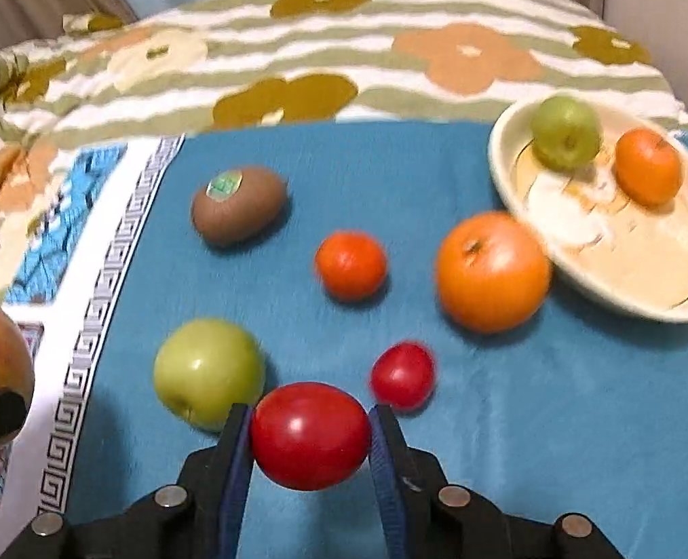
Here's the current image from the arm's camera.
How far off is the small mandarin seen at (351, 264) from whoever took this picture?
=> I'd say 0.215 m.
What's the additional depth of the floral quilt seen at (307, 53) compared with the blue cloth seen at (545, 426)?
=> 0.558 m behind.
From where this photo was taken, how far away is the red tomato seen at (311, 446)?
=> It's about 0.100 m away.
